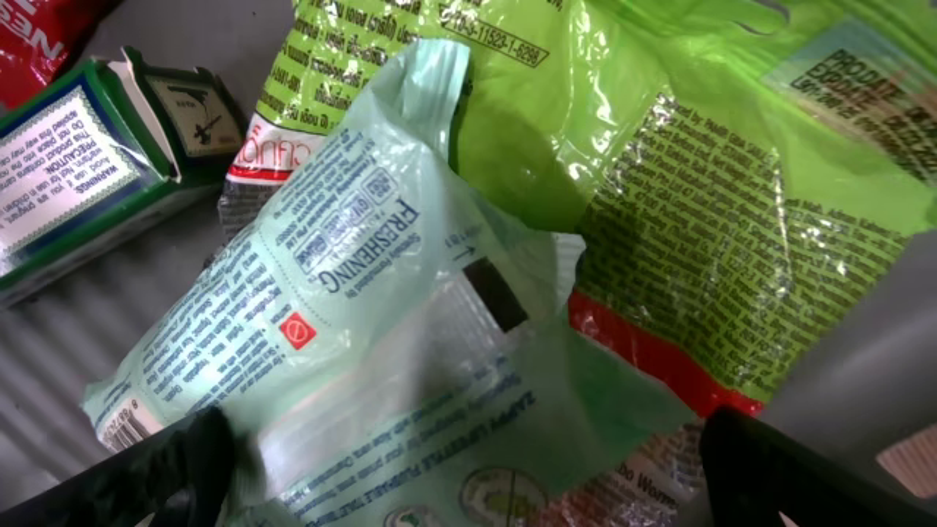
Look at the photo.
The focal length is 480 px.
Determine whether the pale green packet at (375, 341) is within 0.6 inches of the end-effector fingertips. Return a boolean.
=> False
